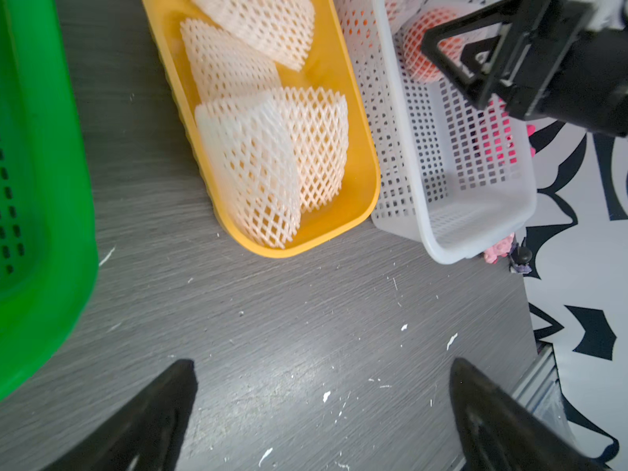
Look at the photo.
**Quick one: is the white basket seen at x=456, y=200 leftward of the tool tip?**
no

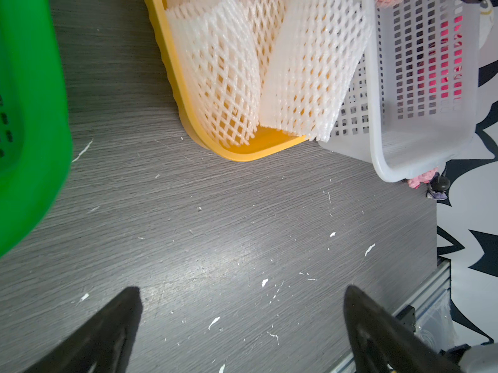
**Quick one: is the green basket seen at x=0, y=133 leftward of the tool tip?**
yes

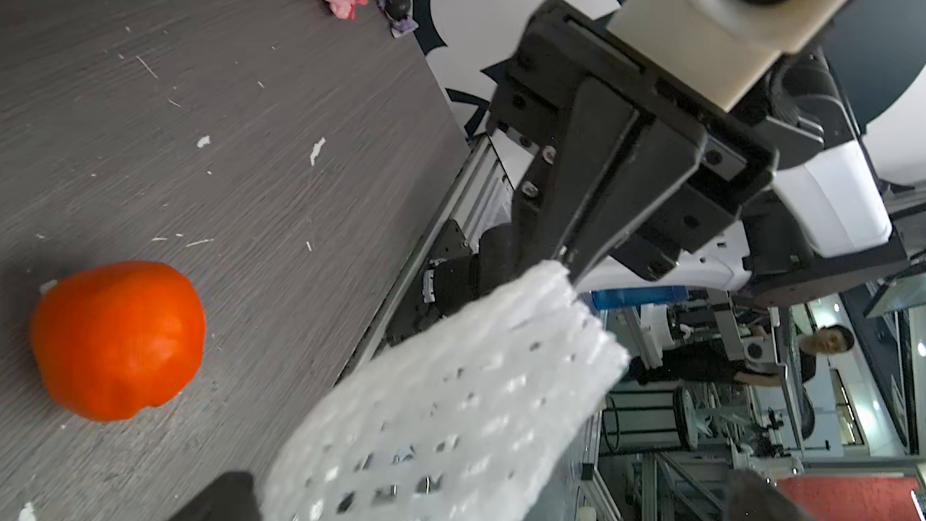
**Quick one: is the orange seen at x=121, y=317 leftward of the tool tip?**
yes

